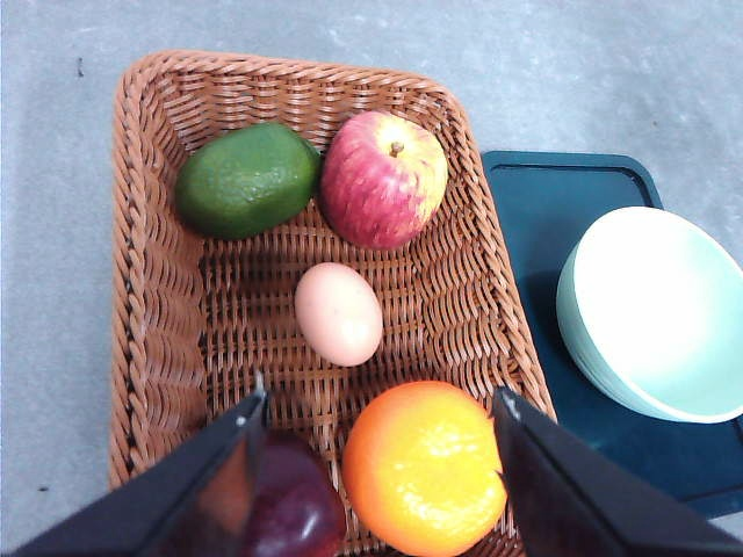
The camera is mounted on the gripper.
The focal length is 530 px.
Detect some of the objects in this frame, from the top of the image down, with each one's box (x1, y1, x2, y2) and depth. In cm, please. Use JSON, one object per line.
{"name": "brown wicker basket", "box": [110, 51, 554, 555], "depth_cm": 27.5}
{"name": "red apple", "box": [320, 111, 448, 248], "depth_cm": 27.3}
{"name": "green avocado", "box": [175, 122, 320, 239], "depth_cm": 26.7}
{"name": "dark blue tray", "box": [483, 151, 743, 518], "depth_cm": 40.4}
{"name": "white bowl", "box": [557, 207, 743, 422], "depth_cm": 37.9}
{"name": "pink egg", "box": [295, 262, 383, 367], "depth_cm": 26.5}
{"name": "orange fruit", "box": [342, 381, 506, 557], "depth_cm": 22.9}
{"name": "dark purple fruit", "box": [243, 432, 346, 557], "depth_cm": 20.7}

